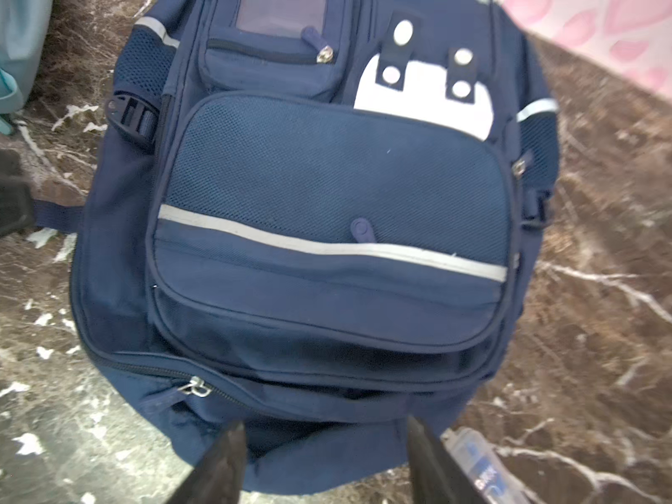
### How far should the hand move laterally to line up with the navy strap near (56, 216)? A rough figure will do.
Left 222 mm

### How far from the tips of my gripper is the bag near (313, 223)? A rough figure will do.
119 mm

### How far must you still advance to be level with the navy strap near (56, 216)? A rough figure will do.
166 mm

